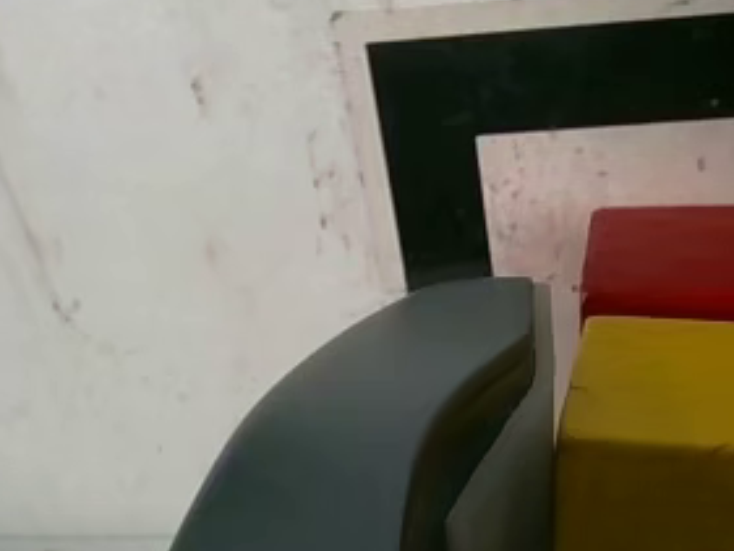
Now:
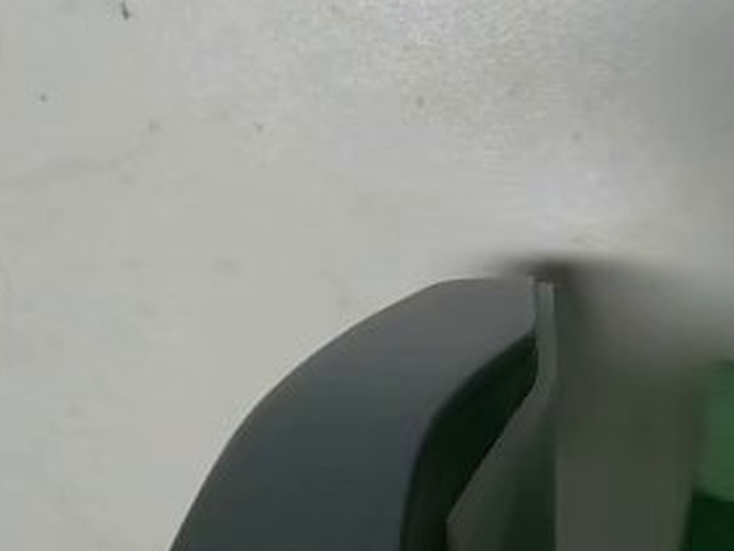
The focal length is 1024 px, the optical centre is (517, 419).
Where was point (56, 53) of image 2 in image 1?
out of view
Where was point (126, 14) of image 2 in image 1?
out of view
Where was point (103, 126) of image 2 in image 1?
out of view
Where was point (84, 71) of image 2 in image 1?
out of view
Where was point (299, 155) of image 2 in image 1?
out of view
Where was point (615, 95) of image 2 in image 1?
out of view
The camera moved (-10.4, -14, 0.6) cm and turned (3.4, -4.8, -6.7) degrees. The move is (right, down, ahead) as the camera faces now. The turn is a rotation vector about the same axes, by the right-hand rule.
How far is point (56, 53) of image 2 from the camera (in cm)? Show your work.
In image 1: out of view, so can't triangulate
Depth ≈ 15.3 cm
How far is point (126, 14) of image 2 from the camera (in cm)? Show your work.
In image 1: out of view, so can't triangulate
Depth ≈ 14.8 cm
